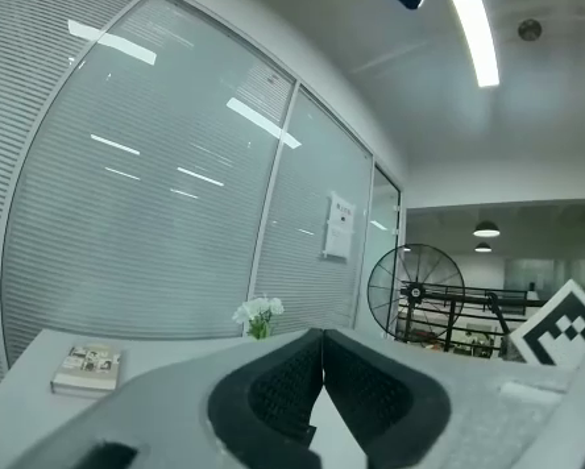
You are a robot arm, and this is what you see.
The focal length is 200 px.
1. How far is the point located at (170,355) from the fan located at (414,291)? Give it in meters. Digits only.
1.59
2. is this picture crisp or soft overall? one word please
soft
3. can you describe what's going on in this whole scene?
a dark two-fingered gripper reaches out over a pale surface in what looks like an office, with a book on the left and some white flowers near the middle. behind them are tall glass partitions with blinds, and on the right there's a big round wire frame with spokes and a black and white patterned marker. long ceiling lights show up overhead and in the glass.
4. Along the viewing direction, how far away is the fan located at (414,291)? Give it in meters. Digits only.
1.35
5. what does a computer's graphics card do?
it handles the work of drawing images and video so they can be shown on a screen.
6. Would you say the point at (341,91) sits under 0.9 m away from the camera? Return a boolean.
false
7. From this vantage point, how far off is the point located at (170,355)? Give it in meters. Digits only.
0.63
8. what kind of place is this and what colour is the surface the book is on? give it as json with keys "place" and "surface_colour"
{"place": "office-like indoor space", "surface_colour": "white"}
